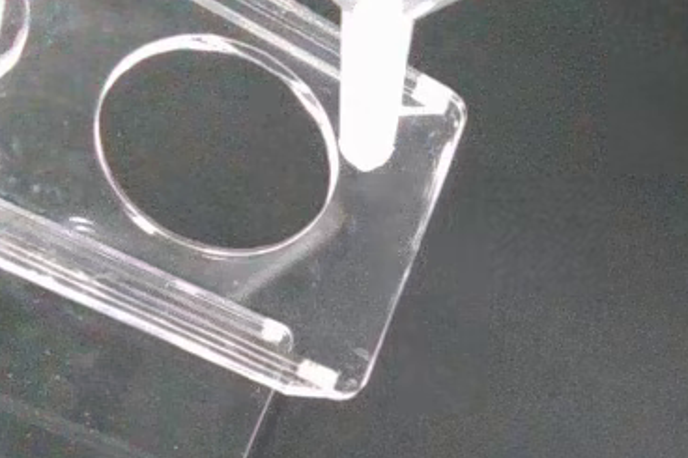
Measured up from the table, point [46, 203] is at 17.2 cm.
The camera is 37.7 cm above the table.
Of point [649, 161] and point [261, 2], point [261, 2] is higher.
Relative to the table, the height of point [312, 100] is 17.6 cm.
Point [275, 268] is 17.4 cm above the table.
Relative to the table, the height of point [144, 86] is 17.5 cm.
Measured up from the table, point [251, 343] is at 17.2 cm.
